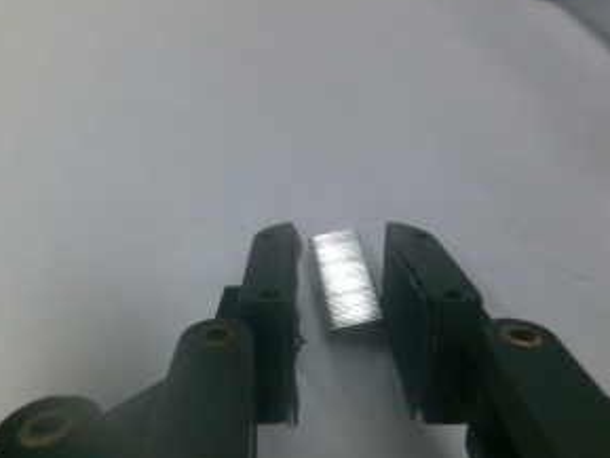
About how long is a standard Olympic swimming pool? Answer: 50 metres
Straight-line distance, the spot at pixel 281,148 to the spot at pixel 412,448? Tell me briefly. Answer: That's roughly 86 mm.
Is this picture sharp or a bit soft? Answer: It looks a bit soft and hazy, with little fine detail.
Check: the staple strip at 345,279 nearer than 200 mm to camera? Answer: Yes
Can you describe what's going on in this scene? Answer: Two dark gripper fingers reach in from the bottom of the picture over a plain, pale surface. A small, shiny silver block with a finely textured top lies between them.
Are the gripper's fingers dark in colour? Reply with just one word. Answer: Yes
Less than 150 mm between the lens and the spot at pixel 412,448? Answer: Yes
